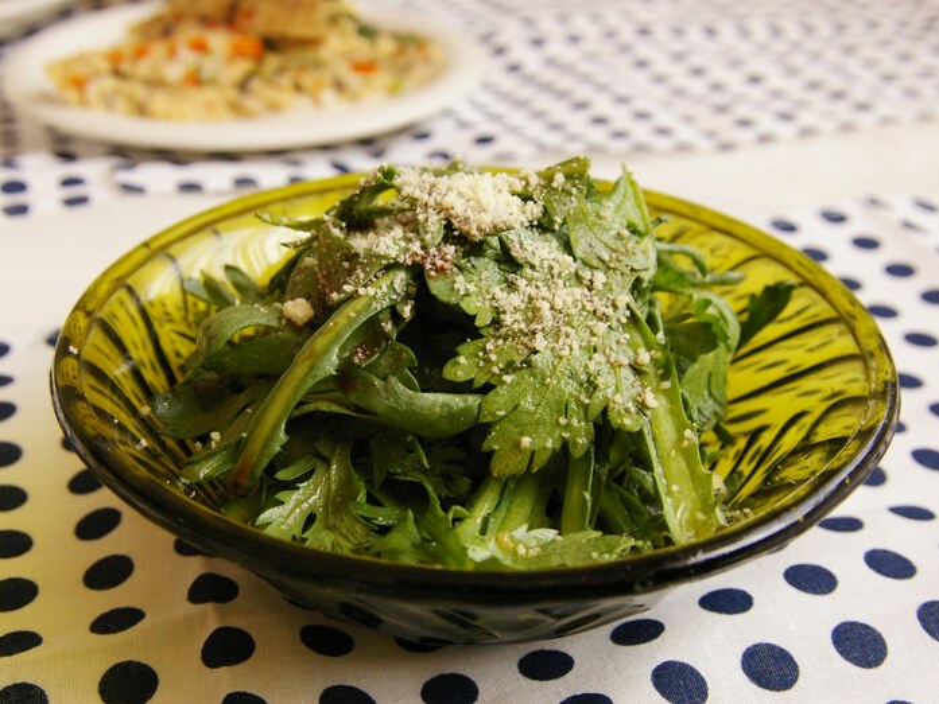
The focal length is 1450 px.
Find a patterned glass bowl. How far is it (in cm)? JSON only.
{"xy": [765, 471], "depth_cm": 28.3}
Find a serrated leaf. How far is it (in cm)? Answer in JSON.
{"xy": [536, 415], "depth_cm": 25.9}
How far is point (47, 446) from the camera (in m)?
0.329
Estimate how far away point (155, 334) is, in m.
0.310
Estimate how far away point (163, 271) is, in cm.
31.8
